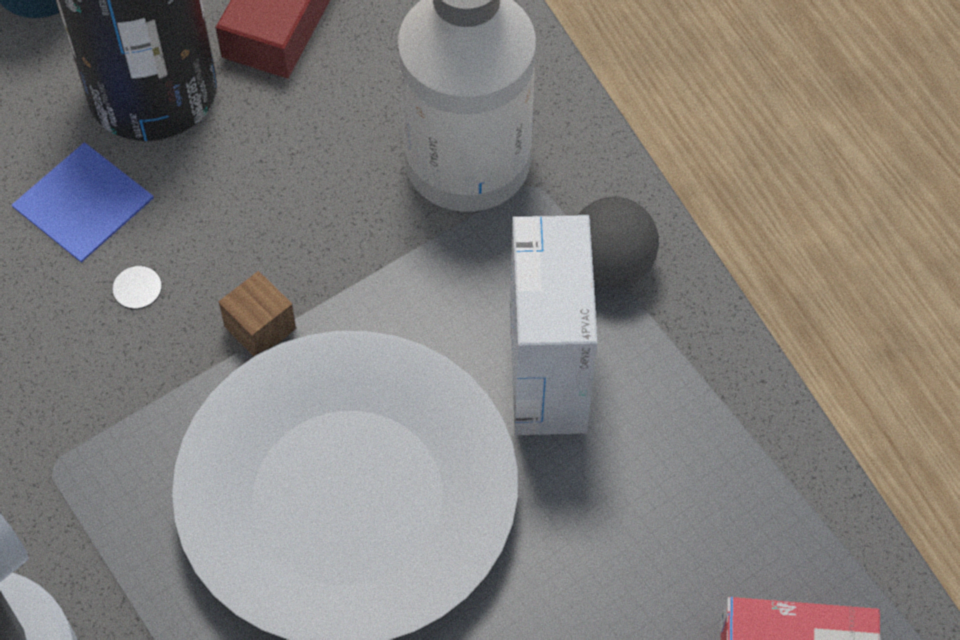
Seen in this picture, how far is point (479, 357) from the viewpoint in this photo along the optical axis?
88.9cm

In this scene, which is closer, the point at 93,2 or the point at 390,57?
the point at 93,2

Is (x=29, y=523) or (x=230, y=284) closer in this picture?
(x=29, y=523)

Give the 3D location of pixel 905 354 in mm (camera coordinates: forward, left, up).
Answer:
(1842, -413, -34)

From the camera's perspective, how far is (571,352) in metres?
0.800

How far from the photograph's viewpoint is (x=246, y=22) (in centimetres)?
95.2

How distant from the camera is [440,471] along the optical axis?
856 millimetres

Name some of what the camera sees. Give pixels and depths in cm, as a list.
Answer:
- ball [620,241]: 87.4 cm
- block [257,314]: 87.2 cm

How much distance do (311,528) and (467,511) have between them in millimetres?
70

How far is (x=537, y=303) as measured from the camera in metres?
0.802

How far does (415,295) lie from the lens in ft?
2.970

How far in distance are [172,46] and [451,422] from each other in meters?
0.221

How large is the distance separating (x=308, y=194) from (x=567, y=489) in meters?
0.202

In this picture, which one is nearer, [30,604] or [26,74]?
[30,604]

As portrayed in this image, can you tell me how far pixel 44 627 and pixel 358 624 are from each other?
0.429ft

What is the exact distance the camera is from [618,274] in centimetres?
88.1

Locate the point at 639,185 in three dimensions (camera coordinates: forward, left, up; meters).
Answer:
(0.938, -0.079, 0.066)

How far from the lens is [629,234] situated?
875 millimetres
